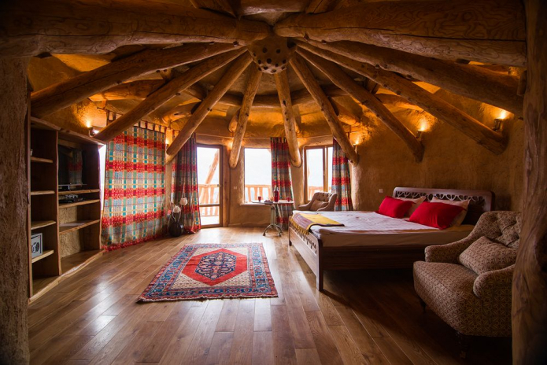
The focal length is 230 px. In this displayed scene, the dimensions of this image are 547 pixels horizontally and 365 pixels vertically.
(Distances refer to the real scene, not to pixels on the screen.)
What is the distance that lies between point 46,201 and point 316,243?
350 centimetres

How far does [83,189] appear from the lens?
3648 millimetres

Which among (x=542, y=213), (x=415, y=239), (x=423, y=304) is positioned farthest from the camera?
(x=415, y=239)

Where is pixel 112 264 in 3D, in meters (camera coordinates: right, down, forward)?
(-2.48, 1.27, 3.60)

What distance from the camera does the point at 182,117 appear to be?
18.7 ft

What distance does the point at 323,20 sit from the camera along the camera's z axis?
236 cm

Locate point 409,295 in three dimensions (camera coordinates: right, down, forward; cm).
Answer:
(154, 127, 263)

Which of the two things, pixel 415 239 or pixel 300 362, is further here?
pixel 415 239

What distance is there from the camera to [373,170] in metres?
5.44

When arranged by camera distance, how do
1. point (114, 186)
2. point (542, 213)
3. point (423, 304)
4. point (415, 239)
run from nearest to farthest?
point (542, 213)
point (423, 304)
point (415, 239)
point (114, 186)

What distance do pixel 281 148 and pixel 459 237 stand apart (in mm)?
4551

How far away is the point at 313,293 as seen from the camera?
2688 millimetres

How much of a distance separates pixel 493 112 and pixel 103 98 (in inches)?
227

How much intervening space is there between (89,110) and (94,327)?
3474 millimetres

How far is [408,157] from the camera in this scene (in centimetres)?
473

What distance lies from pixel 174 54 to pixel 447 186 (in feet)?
15.0

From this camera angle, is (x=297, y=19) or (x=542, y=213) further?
(x=297, y=19)

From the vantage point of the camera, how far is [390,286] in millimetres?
2859

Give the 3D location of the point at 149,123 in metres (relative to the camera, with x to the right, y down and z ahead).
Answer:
(-2.69, -1.27, 5.05)

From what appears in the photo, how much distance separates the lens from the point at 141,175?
4.98 meters

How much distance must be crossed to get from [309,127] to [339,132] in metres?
1.65

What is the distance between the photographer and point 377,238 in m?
2.83

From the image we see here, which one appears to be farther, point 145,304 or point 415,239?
point 415,239
